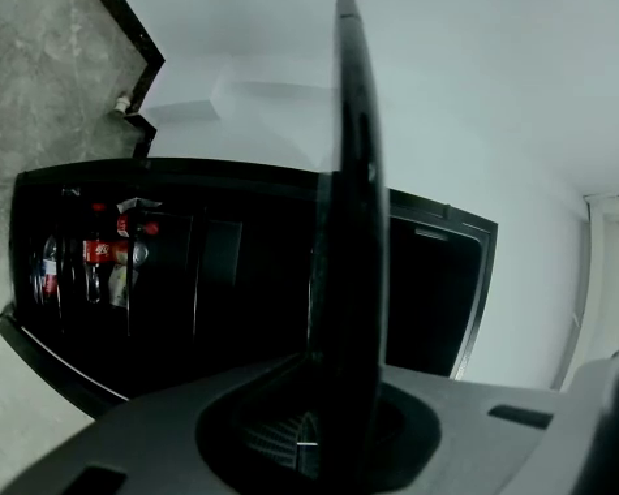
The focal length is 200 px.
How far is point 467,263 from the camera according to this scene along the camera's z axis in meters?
0.240

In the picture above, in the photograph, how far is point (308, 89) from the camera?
60.0 centimetres

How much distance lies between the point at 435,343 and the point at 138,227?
626 mm

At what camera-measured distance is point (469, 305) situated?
230 mm

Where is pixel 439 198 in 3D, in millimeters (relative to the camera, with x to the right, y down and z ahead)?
(453, -176, 608)

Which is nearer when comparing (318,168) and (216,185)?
(216,185)

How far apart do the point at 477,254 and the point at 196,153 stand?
79.9cm

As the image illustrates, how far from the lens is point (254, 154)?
0.601 meters

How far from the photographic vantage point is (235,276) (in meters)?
0.477

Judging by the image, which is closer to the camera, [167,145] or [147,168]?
[147,168]

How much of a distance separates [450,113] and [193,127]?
0.959 metres

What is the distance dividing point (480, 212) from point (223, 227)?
0.883m

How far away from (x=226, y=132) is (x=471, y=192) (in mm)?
907

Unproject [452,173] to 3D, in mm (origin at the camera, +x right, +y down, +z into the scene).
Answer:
(519, -276, 606)

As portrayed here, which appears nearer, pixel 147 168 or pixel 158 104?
pixel 147 168

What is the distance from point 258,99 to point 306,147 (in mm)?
263

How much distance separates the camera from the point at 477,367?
0.619 meters

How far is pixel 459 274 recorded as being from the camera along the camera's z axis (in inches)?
9.76

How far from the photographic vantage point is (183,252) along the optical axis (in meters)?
0.464

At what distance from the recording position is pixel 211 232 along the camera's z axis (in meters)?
0.477

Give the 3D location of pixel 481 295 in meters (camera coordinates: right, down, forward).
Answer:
(0.252, 0.066, 0.228)
